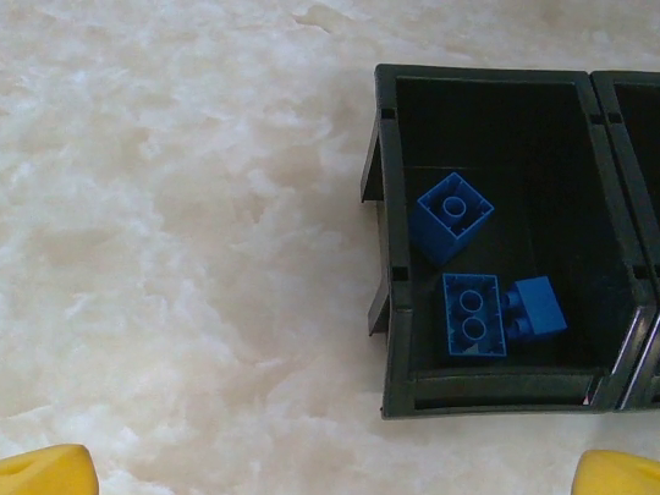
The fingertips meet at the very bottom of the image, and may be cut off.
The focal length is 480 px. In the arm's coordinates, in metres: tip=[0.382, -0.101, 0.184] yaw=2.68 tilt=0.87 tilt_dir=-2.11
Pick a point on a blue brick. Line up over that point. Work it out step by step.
Blue brick: at (451, 213)
Spot straight below the gripper: (300, 493)
Offset right in the image: about 0.080 m
Offset up in the image: about 0.151 m
Image right, in the arm's axes = (cos(yaw), sin(yaw)) = (cos(2.68), sin(2.68)) = (-0.895, 0.445)
Image up, in the arm's axes = (-sin(yaw), cos(yaw)) = (-0.445, -0.895)
Move = offset right * image right + offset up * image up = 0.080 * (-0.895, 0.445) + 0.151 * (-0.445, -0.895) = (-0.139, -0.100) m
Goal = tip + move = (0.382, -0.101) + (-0.139, -0.100) = (0.243, -0.201) m
Length of the move = sqrt((-0.139)^2 + (-0.100)^2) = 0.171 m
Already lined up (within 0.02 m)? 0.171 >= 0.02, so no
